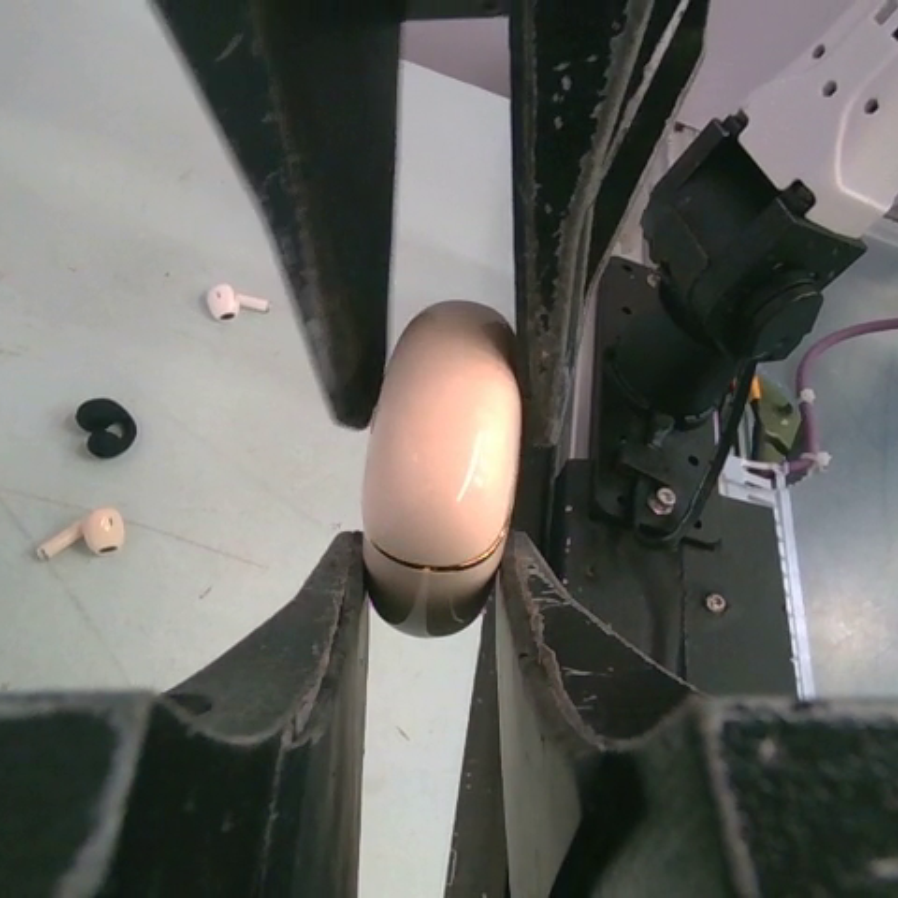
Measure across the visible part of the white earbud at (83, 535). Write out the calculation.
Real size ~ 3.2 cm
Edges: (37, 547), (124, 526)
Size in the image = sqrt((124 - 37)**2 + (547 - 526)**2) = 89 px
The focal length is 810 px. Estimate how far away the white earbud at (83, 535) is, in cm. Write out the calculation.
Depth = focal length * real size / size in the image = 810 * 3.2 / 89 = 29.1 cm
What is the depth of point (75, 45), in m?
0.490
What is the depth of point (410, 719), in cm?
31.4
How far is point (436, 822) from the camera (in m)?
0.295
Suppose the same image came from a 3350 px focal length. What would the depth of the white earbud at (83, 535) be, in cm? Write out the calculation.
Depth = focal length * real size / size in the image = 3350 * 3.2 / 89 = 120.4 cm
